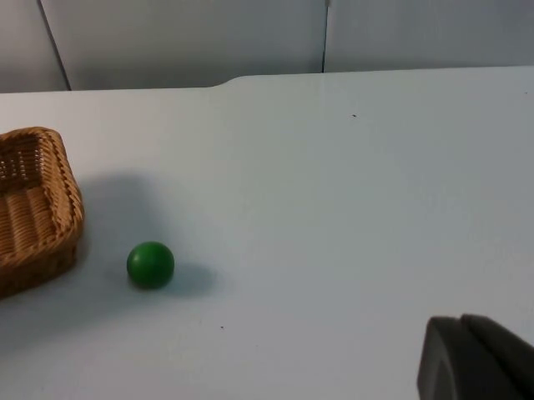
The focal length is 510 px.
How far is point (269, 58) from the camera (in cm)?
77.7
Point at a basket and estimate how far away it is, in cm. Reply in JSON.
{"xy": [42, 207], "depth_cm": 55.0}
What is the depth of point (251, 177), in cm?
59.6
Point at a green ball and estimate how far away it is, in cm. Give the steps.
Position in the image: (151, 260)
Edge pixels: (127, 265), (173, 265)
Size in pixels = 173 - 127 = 46 px
True size ~ 4.2 cm
Depth = focal length * true size / size in pixels = 510 * 4.2 / 46 = 46.6 cm
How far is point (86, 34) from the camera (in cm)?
74.9
